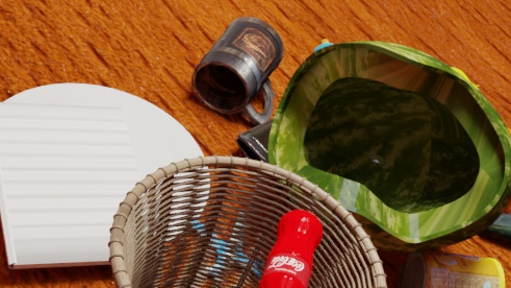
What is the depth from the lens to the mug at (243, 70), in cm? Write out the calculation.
Edges: (257, 18), (223, 114)
Physical size across the view ≈ 12.5 cm
Size in pixels = sqrt((257 - 223)^2 + (114 - 18)^2) = 102 px
Focal length ≈ 950 px
Depth = focal length * physical size / size in pixels = 950 * 12.5 / 102 = 116.4 cm
